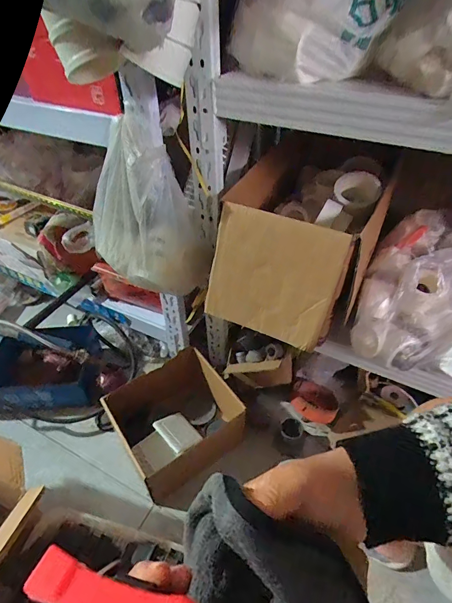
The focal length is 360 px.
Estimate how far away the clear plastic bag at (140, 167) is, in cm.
62.7
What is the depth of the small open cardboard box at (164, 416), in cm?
80.0
